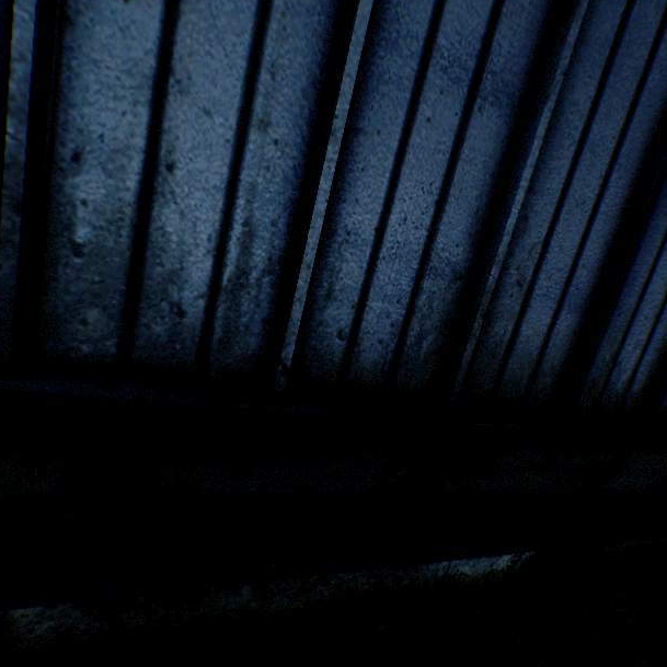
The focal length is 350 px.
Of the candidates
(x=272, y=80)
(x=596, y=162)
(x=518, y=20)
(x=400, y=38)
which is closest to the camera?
(x=272, y=80)

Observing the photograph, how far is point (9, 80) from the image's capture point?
158 centimetres

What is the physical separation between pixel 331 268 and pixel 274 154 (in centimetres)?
75

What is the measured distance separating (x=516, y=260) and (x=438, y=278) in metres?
0.74

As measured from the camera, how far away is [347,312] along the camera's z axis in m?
2.45

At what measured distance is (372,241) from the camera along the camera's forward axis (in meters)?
2.39

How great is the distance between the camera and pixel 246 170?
79.0 inches

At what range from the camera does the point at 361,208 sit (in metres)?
2.30

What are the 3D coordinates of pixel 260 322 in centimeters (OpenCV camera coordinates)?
(-48, -7, 226)

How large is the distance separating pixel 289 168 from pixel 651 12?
121 inches

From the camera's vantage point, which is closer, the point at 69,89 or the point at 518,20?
the point at 69,89

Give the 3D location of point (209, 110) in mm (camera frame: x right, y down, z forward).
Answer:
(-664, -1198, 1874)

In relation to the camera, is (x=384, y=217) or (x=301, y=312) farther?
(x=384, y=217)

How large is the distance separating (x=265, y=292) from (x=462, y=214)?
60.7 inches

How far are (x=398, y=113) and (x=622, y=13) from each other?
6.50ft

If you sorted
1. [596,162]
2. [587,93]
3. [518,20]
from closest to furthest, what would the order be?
[518,20]
[587,93]
[596,162]

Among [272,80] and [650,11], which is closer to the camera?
[272,80]

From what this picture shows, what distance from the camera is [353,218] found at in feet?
7.54

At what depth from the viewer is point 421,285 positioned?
2.60m

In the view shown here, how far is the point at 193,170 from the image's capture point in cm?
192

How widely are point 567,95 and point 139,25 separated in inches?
112

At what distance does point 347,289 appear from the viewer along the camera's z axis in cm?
241

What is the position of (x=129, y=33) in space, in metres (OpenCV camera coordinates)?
(-0.98, -1.45, 1.68)
